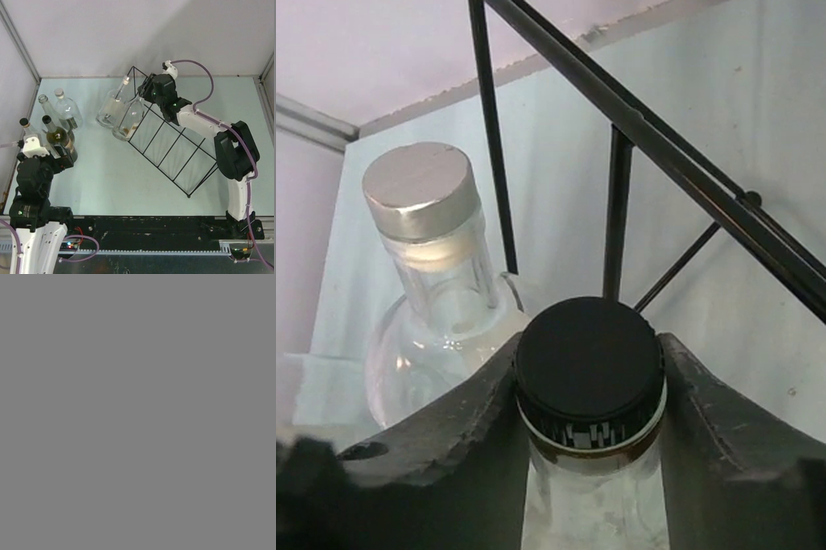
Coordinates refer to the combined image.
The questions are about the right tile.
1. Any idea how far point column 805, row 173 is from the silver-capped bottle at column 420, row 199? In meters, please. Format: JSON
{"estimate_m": 0.225}
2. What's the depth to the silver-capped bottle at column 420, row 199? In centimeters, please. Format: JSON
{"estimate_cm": 16.8}
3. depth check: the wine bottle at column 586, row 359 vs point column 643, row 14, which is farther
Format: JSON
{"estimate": "point column 643, row 14"}
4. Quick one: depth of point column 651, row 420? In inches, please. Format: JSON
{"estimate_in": 4.1}
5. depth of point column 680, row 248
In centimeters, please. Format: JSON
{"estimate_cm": 34.6}
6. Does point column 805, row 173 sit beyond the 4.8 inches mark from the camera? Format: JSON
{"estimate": true}
